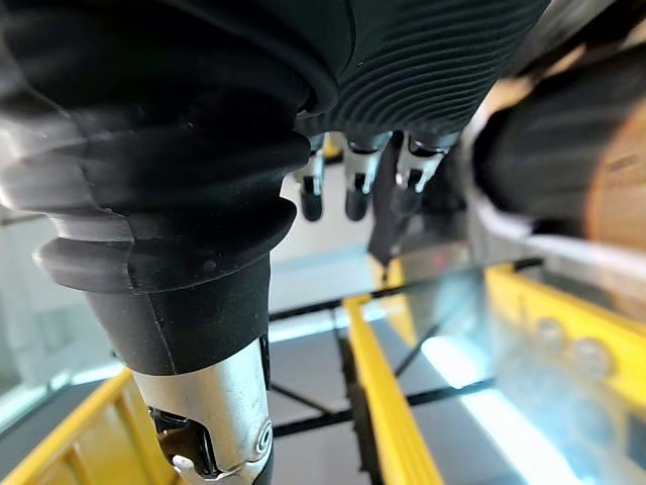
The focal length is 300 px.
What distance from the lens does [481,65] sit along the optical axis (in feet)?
0.23

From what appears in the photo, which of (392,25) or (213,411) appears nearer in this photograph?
(392,25)

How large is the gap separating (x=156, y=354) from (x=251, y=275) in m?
0.03

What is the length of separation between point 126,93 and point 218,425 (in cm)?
8.2

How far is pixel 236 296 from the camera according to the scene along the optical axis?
7.5cm

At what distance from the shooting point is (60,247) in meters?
0.06

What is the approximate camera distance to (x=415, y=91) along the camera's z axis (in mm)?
77

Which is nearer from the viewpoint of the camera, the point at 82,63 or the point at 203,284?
the point at 82,63

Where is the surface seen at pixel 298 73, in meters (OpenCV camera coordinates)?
(-0.003, -0.034, 0.057)

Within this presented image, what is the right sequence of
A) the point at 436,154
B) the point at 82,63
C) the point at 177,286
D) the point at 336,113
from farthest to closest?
the point at 436,154, the point at 336,113, the point at 177,286, the point at 82,63

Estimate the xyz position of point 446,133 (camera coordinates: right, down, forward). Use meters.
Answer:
(0.047, -0.043, 0.109)

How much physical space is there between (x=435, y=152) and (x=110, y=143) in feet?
0.46

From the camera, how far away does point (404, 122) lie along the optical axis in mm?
91

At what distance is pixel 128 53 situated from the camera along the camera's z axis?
0.04m

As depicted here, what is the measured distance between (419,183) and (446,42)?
0.12 meters

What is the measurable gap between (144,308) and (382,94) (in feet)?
0.25

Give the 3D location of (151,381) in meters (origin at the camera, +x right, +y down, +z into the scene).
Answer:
(-0.042, 0.033, 0.079)

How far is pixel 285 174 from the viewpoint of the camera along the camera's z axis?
69mm

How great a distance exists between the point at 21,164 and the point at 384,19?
2.67 inches

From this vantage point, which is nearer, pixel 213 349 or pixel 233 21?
pixel 233 21

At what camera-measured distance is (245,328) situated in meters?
0.08

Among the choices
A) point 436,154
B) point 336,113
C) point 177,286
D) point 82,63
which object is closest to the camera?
point 82,63

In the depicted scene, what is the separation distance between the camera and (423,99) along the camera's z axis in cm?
8.1
